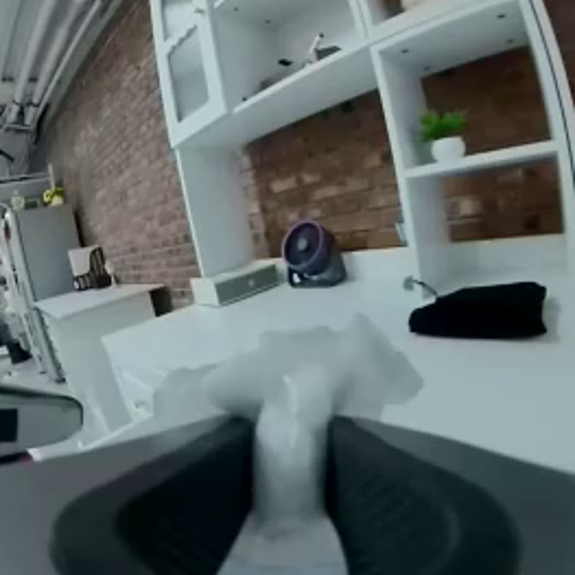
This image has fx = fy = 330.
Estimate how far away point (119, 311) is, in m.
1.636
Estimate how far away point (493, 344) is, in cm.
39.6
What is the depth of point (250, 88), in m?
0.872
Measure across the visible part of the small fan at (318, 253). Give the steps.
Real span ≈ 16.6 cm
Endpoints: (283, 253), (339, 253)
Span in pixels = 339 − 283 = 56 px
